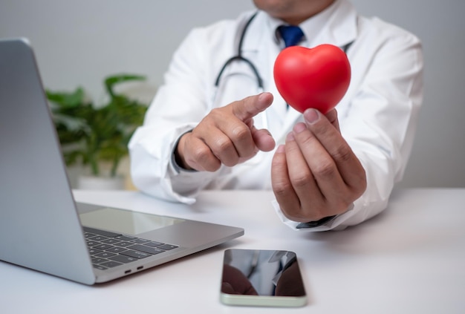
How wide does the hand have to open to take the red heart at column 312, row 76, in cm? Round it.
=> Just about 8 centimetres.
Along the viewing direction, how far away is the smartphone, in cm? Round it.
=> It's roughly 67 centimetres from the lens.
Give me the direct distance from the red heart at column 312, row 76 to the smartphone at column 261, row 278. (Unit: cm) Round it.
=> Roughly 21 centimetres in a straight line.
